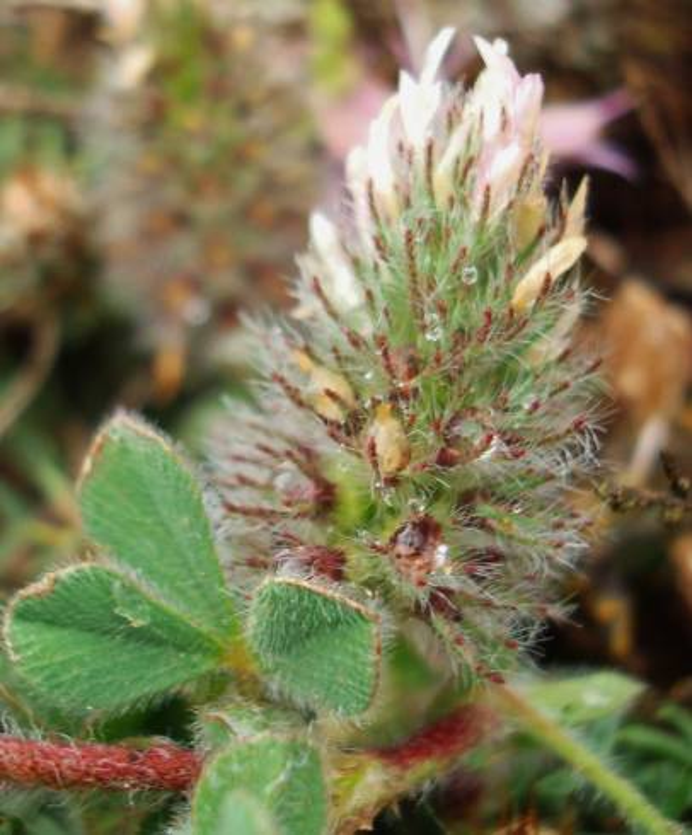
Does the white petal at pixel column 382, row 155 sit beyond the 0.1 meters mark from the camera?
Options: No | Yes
No
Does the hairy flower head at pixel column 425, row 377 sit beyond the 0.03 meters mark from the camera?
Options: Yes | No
Yes
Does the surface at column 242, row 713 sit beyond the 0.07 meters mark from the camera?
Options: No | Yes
No
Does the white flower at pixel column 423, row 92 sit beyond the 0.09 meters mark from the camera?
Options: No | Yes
No
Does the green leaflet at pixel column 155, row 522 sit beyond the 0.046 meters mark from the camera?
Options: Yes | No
Yes
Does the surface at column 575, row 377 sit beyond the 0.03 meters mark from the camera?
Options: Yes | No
Yes
